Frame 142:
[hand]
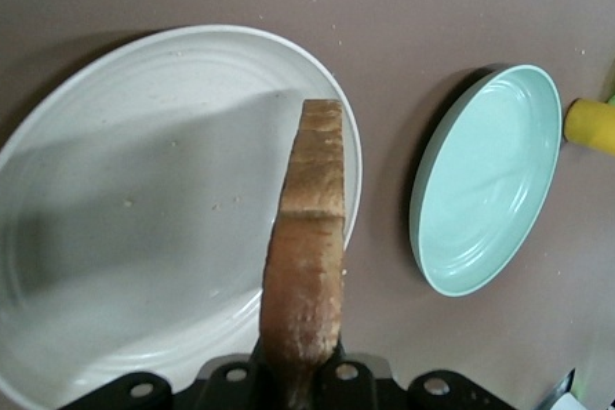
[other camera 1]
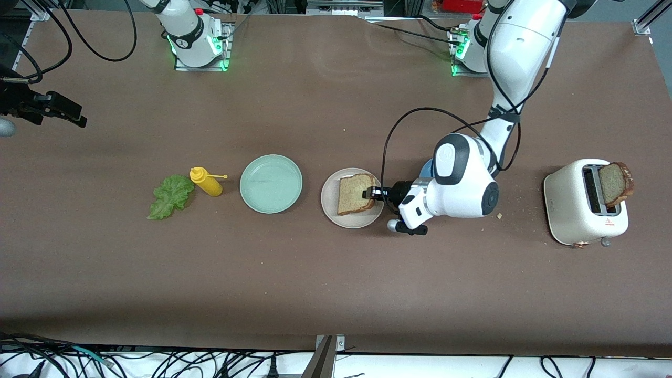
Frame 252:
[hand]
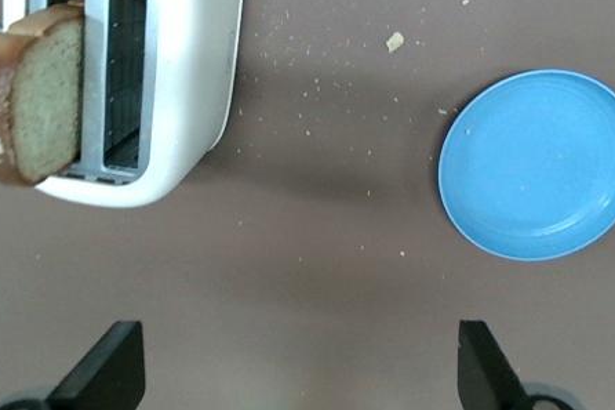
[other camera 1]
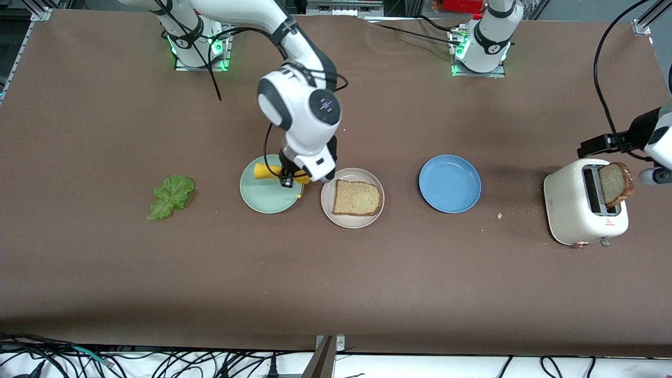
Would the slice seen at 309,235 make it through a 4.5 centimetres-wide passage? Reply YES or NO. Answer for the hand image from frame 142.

YES

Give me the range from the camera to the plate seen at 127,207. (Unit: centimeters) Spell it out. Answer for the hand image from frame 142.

twenty-four centimetres

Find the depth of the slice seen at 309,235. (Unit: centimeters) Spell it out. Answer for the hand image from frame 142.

thirteen centimetres

